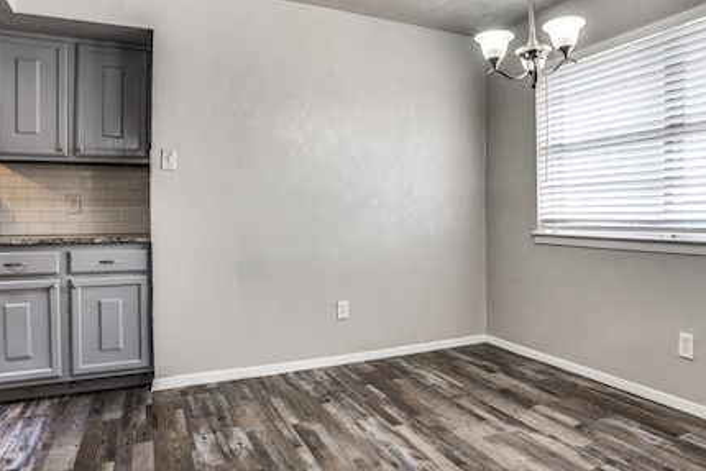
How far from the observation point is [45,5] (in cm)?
291

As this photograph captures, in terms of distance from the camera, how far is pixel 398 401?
285cm

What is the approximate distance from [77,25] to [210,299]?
178cm

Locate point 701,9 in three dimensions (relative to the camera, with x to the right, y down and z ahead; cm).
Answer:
(175, -113, 238)

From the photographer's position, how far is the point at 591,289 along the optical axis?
308cm

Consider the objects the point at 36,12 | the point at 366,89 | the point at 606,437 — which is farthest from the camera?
the point at 366,89

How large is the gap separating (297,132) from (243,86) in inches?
17.5

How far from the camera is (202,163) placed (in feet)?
10.6

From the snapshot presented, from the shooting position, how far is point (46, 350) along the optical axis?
3.01 metres

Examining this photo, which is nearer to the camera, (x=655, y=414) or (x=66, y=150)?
(x=655, y=414)

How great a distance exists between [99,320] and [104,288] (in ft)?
0.63

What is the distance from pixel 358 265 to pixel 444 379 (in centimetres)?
99

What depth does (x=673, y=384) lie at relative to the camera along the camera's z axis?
2599 millimetres

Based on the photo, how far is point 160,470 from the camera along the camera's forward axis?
2.17 meters

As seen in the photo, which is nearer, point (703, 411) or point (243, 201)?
point (703, 411)

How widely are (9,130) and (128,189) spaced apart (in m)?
0.75

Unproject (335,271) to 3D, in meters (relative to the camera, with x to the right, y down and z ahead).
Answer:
(-0.11, 0.25, 3.57)

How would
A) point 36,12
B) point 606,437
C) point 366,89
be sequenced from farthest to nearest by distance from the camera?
point 366,89, point 36,12, point 606,437

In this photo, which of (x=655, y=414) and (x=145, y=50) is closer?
(x=655, y=414)

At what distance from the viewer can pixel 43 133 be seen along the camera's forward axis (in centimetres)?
320

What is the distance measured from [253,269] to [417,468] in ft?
5.67

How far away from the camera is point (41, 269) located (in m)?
2.99

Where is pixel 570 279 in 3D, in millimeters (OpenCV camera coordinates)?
(1431, 288, 3248)
